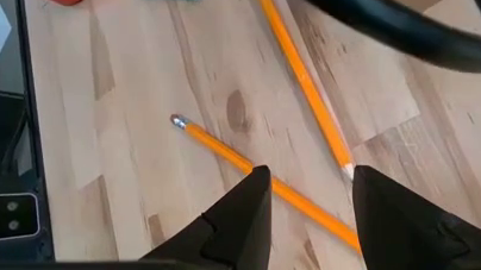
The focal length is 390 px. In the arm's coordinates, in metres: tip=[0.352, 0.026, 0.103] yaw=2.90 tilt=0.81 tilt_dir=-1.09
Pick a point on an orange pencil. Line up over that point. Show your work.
Orange pencil: pixel (293, 198)
Spot straight below the gripper: (421, 189)
Error right in the image ~ -0.073 m
Error up in the image ~ -0.005 m
Image right, in the arm's axes = (cos(yaw), sin(yaw)) = (cos(2.90), sin(2.90)) = (-0.971, 0.239)
Image up, in the arm's axes = (-sin(yaw), cos(yaw)) = (-0.239, -0.971)
Move = error right * image right + error up * image up = -0.073 * (-0.971, 0.239) + (-0.005) * (-0.239, -0.971) = (0.072, -0.013) m
New position = tip + move = (0.352, 0.026) + (0.072, -0.013) = (0.424, 0.013) m
Length of the move = sqrt(0.072**2 + (-0.013)**2) = 0.073 m
Lined up to begin with (within 0.02 m)? 0.073 >= 0.02, so no
